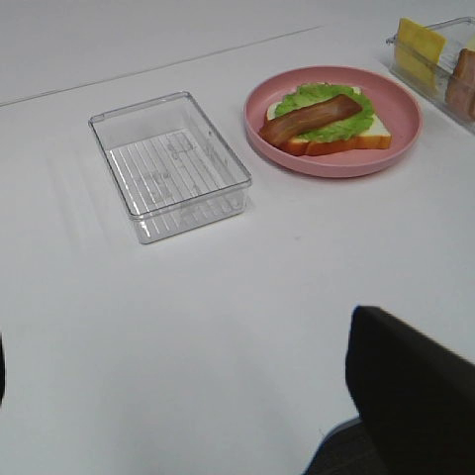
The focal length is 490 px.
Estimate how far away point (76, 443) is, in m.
0.378
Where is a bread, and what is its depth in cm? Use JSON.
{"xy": [377, 138], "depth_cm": 57.7}
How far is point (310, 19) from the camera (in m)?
0.841
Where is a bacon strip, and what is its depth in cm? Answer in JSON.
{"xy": [311, 118], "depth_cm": 59.1}
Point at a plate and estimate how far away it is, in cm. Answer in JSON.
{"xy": [397, 108], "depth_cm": 61.9}
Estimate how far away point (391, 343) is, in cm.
10.0
